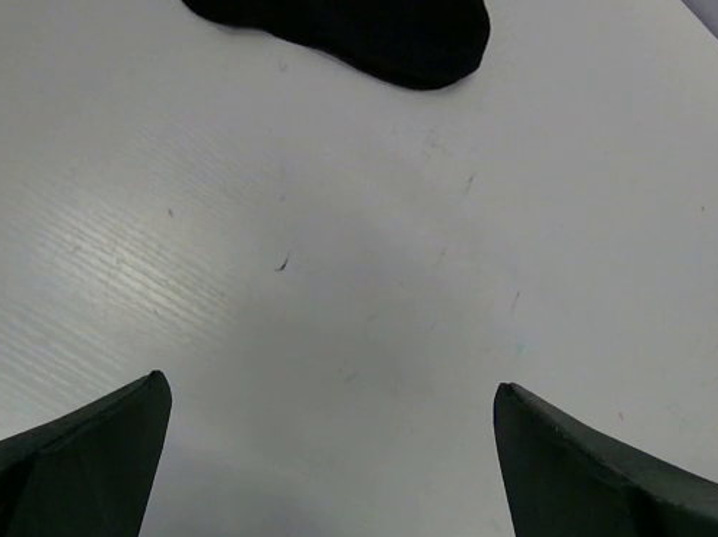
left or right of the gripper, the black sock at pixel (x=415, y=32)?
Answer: right
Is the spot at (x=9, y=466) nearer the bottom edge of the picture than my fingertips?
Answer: yes
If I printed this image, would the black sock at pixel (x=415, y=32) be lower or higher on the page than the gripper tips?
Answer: higher
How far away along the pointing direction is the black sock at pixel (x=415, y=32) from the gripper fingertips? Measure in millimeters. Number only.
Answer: 301
